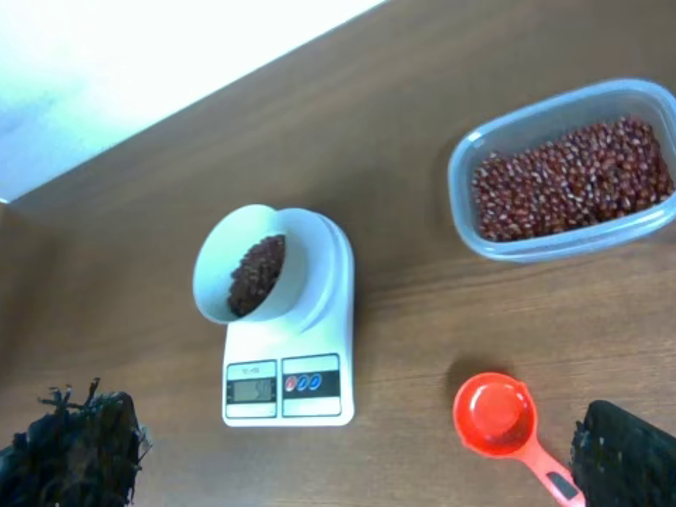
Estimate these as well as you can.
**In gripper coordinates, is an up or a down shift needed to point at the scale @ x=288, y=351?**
down

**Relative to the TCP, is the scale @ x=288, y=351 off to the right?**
no

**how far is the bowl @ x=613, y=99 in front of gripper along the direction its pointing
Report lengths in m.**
approx. 0.274 m

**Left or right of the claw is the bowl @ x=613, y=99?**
right

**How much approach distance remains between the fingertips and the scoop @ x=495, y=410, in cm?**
approx. 19.0 cm

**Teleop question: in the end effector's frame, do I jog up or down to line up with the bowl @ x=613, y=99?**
up

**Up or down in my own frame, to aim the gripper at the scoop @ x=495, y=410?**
down

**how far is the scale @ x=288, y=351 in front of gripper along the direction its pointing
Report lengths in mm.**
approx. 297 mm

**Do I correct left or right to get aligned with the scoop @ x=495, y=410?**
right

